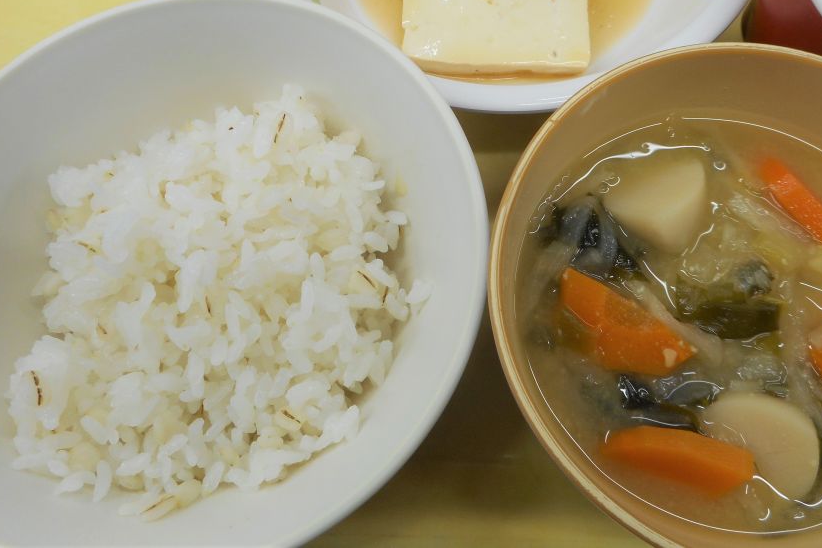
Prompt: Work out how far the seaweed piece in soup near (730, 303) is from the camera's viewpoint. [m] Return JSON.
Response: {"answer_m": 0.183}

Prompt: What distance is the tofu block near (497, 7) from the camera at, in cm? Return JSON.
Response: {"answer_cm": 25.1}

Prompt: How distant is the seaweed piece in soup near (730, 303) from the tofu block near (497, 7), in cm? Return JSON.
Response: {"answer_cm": 11.1}

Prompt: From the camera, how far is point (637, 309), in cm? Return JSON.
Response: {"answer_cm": 18.2}

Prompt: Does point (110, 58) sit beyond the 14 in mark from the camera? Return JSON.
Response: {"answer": false}

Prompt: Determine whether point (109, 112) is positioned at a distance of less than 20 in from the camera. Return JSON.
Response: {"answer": true}

